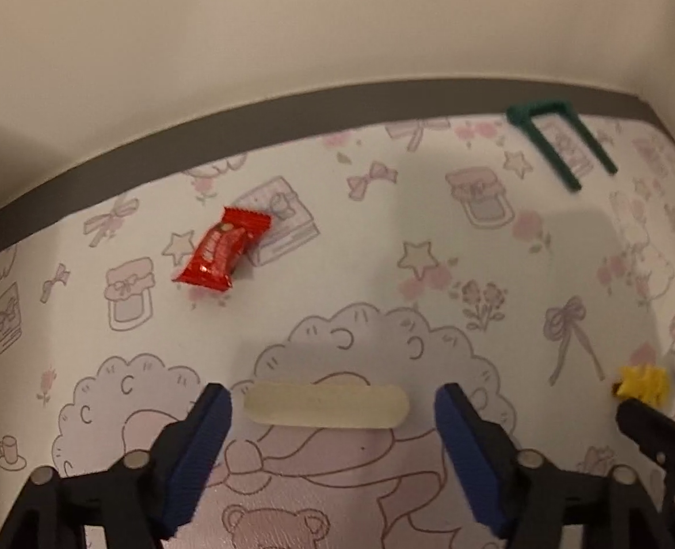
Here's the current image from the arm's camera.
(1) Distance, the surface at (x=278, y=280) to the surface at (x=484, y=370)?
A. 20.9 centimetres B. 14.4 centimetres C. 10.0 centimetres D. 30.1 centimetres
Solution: C
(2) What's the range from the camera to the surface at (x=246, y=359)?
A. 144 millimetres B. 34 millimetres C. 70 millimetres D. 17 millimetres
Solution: A
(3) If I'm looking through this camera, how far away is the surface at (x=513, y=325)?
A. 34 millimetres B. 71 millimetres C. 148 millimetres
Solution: C
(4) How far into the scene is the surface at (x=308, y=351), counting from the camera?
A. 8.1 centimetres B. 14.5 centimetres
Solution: B
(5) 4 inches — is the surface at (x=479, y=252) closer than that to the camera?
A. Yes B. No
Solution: B
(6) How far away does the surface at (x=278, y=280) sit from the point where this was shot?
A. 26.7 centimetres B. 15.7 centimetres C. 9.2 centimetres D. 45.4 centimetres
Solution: B
